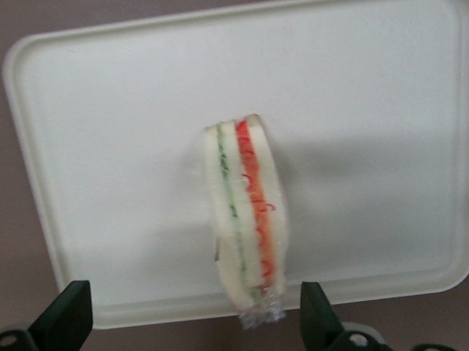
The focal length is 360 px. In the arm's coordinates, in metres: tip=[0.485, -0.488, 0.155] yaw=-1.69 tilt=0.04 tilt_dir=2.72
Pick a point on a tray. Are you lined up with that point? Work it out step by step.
Tray: pixel (362, 79)
Spot straight below the gripper: (209, 216)
Offset right in the picture ≈ 0.124 m
Offset up in the picture ≈ 0.097 m
Picture right, in the arm's axes = (cos(yaw), sin(yaw)) = (cos(-1.69), sin(-1.69)) = (-0.119, -0.993)
Picture up, in the arm's axes = (-sin(yaw), cos(yaw)) = (0.993, -0.119)
Move = offset right · picture right + offset up · picture up = 0.124 · (-0.119, -0.993) + 0.097 · (0.993, -0.119) = (0.082, -0.135) m
New position = tip + move = (0.485, -0.488) + (0.082, -0.135) = (0.567, -0.623) m
Distance to move = √(0.082² + (-0.135)²) = 0.158 m
Lined up (within 0.02 m)? 0.158 ≥ 0.02, so no
